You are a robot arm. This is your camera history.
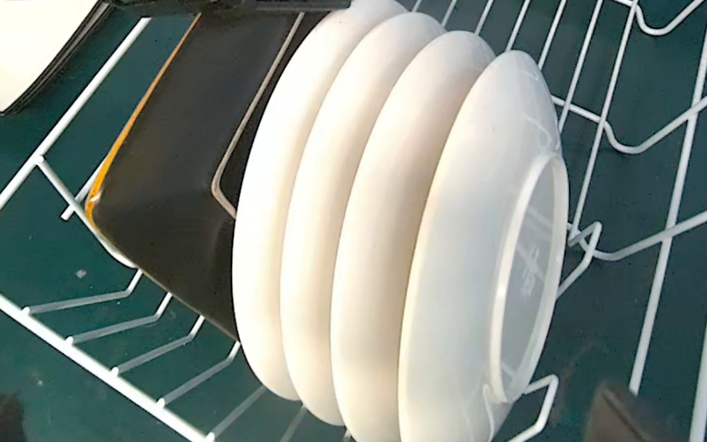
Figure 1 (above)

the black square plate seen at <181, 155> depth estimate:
22.8 cm.
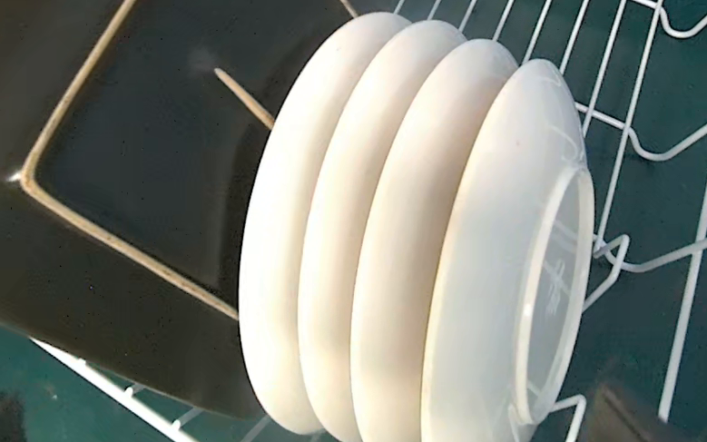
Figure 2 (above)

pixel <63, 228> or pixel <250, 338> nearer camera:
Pixel <63, 228>.
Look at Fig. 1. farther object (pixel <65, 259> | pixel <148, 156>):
Pixel <65, 259>.
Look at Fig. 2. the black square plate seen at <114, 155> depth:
19.2 cm.
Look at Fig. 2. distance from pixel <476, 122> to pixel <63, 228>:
15.9 cm.
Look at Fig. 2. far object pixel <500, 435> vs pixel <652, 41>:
Pixel <652, 41>.
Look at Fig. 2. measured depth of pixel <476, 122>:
25.3 cm.
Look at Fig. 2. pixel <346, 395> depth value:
26.5 cm.
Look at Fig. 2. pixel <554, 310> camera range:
29.1 cm.
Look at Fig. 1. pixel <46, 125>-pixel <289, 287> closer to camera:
Pixel <289, 287>.
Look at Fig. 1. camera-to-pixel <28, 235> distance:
41.5 cm.
